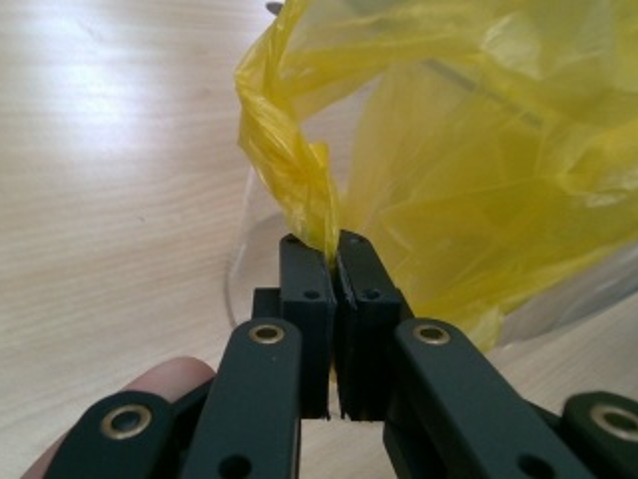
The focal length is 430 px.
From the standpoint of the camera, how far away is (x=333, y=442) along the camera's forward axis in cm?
19.3

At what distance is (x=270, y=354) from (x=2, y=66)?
1.080 ft

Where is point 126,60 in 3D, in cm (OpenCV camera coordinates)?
(-15.5, -14.3, 33.4)

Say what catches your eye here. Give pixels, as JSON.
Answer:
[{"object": "yellow film", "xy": [300, 188]}, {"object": "bag", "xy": [539, 140]}]

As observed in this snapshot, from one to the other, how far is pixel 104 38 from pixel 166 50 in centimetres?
5.0

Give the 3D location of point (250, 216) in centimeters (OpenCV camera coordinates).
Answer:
(-4.3, -1.4, 26.8)

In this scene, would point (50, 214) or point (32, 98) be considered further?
point (32, 98)

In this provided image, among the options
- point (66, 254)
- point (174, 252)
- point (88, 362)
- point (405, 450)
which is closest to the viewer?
point (405, 450)

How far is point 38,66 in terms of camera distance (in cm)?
29.2

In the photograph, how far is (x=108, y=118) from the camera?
0.924 ft

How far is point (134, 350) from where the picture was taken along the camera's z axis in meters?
0.187

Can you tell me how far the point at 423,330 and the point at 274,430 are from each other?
0.034 m

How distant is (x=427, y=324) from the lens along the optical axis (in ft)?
0.253

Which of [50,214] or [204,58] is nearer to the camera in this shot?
[50,214]

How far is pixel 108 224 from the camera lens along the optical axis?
8.89 inches

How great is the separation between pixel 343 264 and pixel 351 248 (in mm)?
11

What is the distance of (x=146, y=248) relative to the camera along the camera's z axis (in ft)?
0.736

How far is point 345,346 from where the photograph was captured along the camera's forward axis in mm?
83
